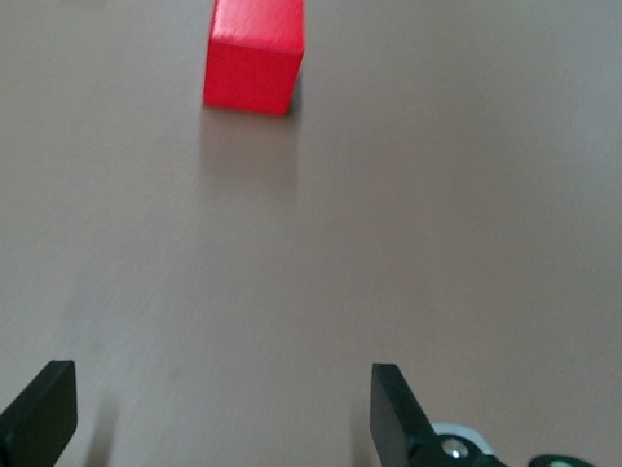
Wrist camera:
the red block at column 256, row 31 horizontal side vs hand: Right.
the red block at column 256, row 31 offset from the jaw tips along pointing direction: 0.100 metres.
